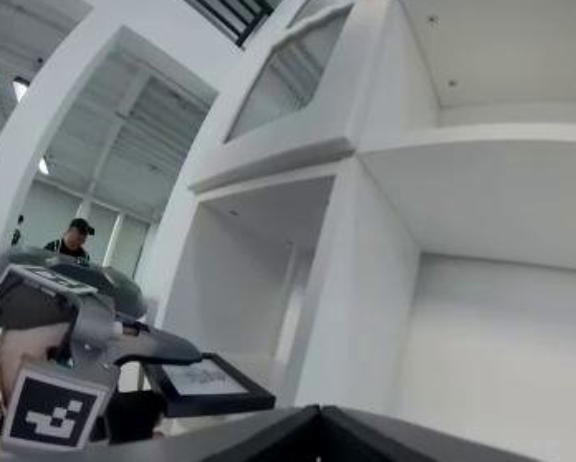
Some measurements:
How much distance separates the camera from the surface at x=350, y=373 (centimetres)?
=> 19.6
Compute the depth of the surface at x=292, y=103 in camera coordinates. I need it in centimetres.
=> 27.4
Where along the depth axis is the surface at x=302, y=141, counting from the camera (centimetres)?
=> 22.1
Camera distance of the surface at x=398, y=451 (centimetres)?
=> 5.2
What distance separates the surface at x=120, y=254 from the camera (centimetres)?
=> 544.3
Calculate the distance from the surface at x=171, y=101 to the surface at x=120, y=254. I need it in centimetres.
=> 466.7
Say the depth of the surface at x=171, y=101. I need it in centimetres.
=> 215.5
